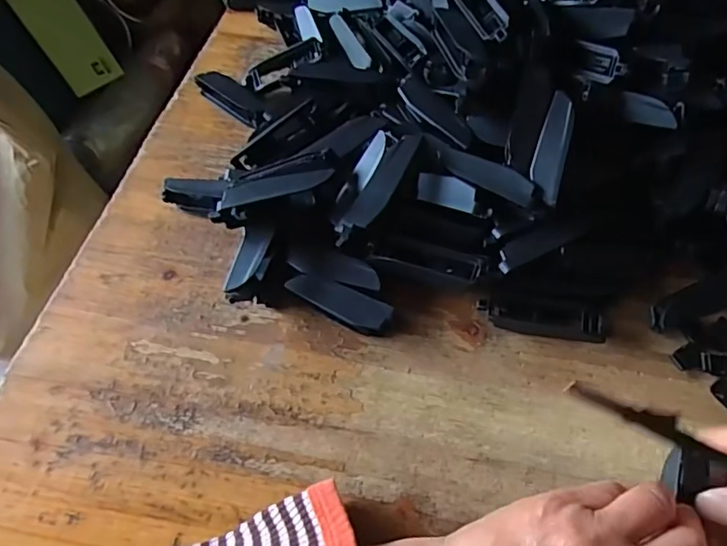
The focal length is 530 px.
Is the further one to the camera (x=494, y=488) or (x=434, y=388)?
(x=434, y=388)

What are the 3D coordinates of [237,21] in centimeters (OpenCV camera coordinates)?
(-10.7, -22.0, 48.4)

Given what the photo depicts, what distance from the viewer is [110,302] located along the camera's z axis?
1.148 feet

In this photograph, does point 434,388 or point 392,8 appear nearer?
point 434,388

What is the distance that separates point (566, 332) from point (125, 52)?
1.207 m

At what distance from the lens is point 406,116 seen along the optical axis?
0.353 meters

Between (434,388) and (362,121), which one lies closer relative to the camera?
(434,388)

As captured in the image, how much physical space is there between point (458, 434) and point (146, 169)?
0.288 metres

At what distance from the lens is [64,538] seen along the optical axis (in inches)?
11.05

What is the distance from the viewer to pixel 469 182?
1.004 feet

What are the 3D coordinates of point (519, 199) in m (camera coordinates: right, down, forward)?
(0.090, -0.042, 0.292)

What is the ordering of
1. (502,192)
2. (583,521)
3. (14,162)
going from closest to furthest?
(583,521) → (502,192) → (14,162)

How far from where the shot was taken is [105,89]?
1.151 metres

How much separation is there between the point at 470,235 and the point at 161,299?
195 mm

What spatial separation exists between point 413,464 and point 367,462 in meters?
0.024

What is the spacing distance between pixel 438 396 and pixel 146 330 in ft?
0.595

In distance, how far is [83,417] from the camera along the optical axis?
0.313 meters

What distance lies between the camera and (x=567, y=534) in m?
0.193

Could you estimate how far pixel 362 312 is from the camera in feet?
1.005

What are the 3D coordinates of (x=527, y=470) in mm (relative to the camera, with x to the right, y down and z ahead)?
(88, 105, 270)

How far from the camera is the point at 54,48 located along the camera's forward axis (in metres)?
1.060

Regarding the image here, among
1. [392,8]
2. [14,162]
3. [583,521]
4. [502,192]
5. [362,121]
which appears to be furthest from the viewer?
[14,162]

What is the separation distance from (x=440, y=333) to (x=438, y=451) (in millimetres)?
69
